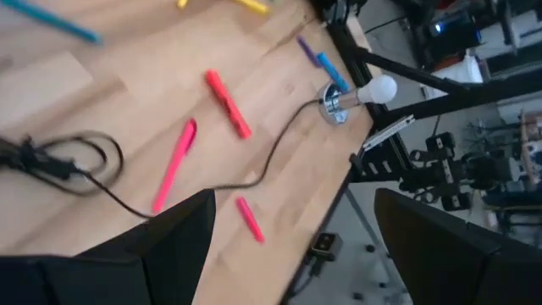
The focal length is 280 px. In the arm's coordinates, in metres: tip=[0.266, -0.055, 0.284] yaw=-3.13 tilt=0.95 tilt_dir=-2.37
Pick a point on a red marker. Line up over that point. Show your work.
Red marker: at (215, 83)
Going straight down, the gripper lands at: (100, 216)
Offset right in the image ≈ 0.126 m
Offset up in the image ≈ 0.205 m
Image right, in the arm's axes = (cos(yaw), sin(yaw)) = (cos(-3.13), sin(-3.13)) = (-1.000, -0.012)
Image up, in the arm's axes = (-sin(yaw), cos(yaw)) = (0.012, -1.000)
Move = offset right × image right + offset up × image up = 0.126 × (-1.000, -0.012) + 0.205 × (0.012, -1.000) = (-0.124, -0.207) m
New position = tip + move = (0.266, -0.055) + (-0.124, -0.207) = (0.142, -0.262) m
Distance to move = √((-0.124)² + (-0.207)²) = 0.241 m
Already lined up (within 0.02 m)? 0.241 ≥ 0.02, so no
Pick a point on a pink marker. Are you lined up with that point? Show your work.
Pink marker: at (243, 207)
Going straight down, the gripper lands at: (100, 216)
Offset right in the image ≈ 0.195 m
Offset up in the image ≈ 0.017 m
Image right, in the arm's axes = (cos(yaw), sin(yaw)) = (cos(-3.13), sin(-3.13)) = (-1.000, -0.012)
Image up, in the arm's axes = (-sin(yaw), cos(yaw)) = (0.012, -1.000)
Move = offset right × image right + offset up × image up = 0.195 × (-1.000, -0.012) + 0.017 × (0.012, -1.000) = (-0.195, -0.019) m
New position = tip + move = (0.266, -0.055) + (-0.195, -0.019) = (0.071, -0.074) m
Distance to move = √((-0.195)² + (-0.019)²) = 0.196 m
Lined up (within 0.02 m)? 0.196 ≥ 0.02, so no
